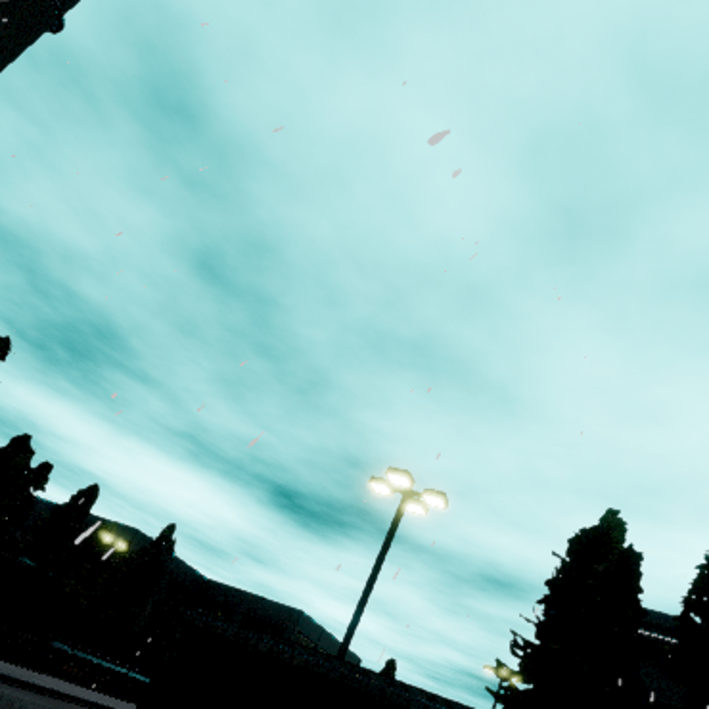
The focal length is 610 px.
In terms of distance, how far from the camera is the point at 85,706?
29770 millimetres

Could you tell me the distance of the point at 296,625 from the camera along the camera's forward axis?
7476 cm

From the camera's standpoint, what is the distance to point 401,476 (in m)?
16.9

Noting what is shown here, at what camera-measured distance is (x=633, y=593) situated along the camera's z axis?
2128 centimetres

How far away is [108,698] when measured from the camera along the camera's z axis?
36.5m

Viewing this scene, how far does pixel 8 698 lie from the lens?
74.6 ft
